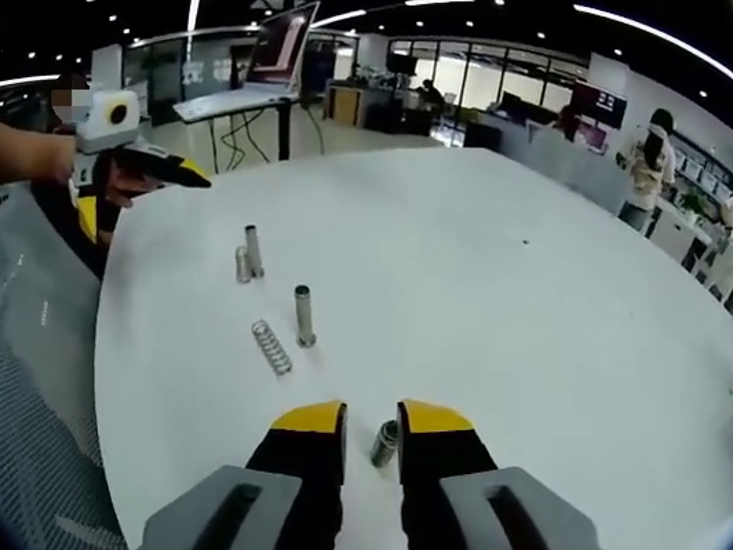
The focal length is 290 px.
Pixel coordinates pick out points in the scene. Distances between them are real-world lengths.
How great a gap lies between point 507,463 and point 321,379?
15.8 centimetres

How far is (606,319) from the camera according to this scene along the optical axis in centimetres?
29.7

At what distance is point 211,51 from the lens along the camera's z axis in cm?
346.3

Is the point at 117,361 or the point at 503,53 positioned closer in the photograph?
the point at 117,361

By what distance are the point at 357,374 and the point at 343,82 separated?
17.946ft

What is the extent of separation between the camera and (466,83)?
4536 millimetres

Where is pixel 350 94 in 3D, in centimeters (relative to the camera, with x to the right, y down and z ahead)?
(-25.6, -303.0, 423.1)

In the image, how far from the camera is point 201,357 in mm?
213

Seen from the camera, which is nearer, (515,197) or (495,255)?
(495,255)

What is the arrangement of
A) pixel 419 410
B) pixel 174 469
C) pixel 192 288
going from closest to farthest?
1. pixel 419 410
2. pixel 174 469
3. pixel 192 288

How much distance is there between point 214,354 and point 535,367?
0.292 meters

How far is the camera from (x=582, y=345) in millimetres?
258

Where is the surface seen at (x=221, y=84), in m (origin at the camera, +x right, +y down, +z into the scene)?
(-2.555, -3.376, 3.887)

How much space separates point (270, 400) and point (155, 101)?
582.9cm

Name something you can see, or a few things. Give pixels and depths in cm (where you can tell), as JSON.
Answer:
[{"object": "pin", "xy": [385, 441], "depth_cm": 13.9}, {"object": "grey mesh chair", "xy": [21, 407]}]

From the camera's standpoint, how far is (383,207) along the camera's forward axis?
1.549 feet

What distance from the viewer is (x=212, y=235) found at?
0.364 metres

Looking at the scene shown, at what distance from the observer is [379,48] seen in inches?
187.34
